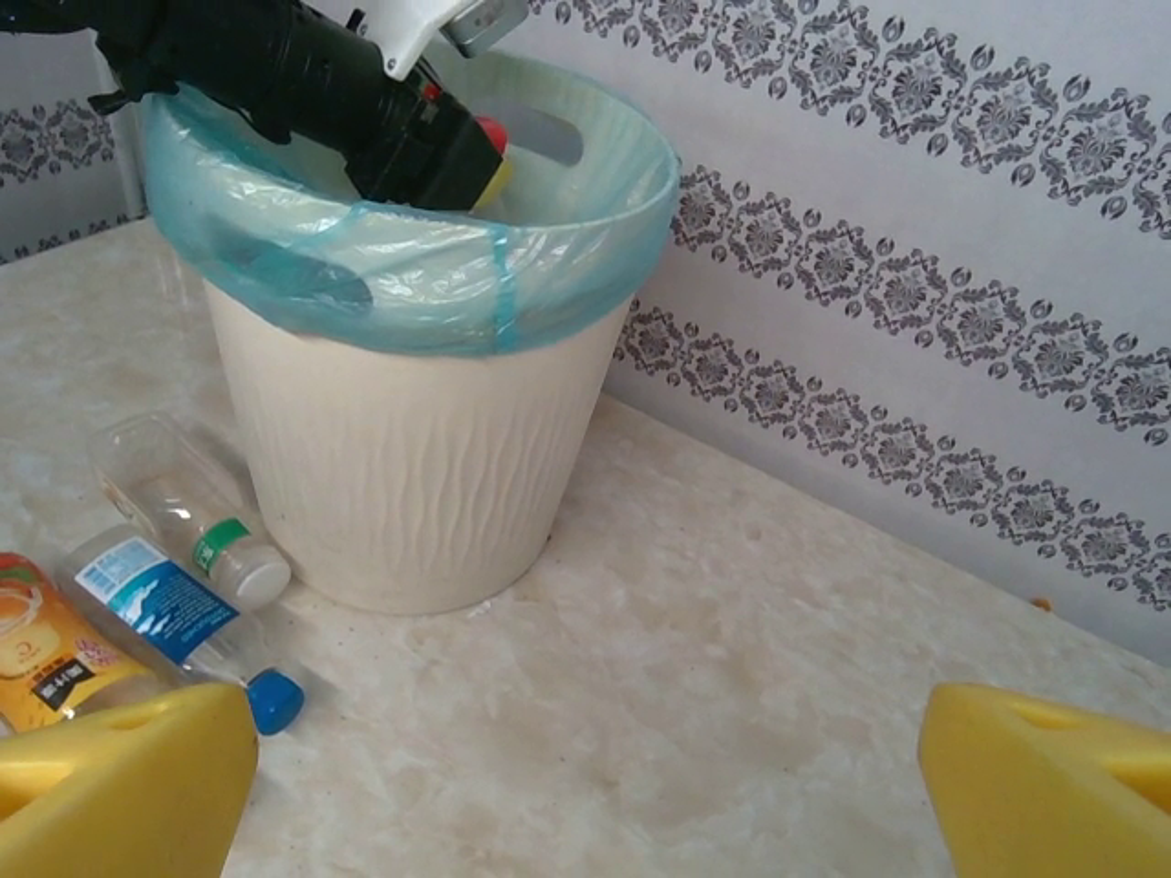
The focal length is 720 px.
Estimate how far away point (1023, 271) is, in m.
0.512
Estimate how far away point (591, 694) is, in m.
0.475
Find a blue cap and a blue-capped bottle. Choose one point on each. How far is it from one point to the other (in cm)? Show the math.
Blue cap: pixel (275, 695), depth ≈ 39.1 cm
Blue-capped bottle: pixel (172, 611), depth ≈ 39.6 cm
Offset across the image ≈ 7.4 cm
Depth offset = 39.6 - 39.1 = 0.5 cm
Total distance = √(offset across the image² + depth offset²) = √(7.4² + 0.5²) = 7.4 cm
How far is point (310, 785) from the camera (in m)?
0.398
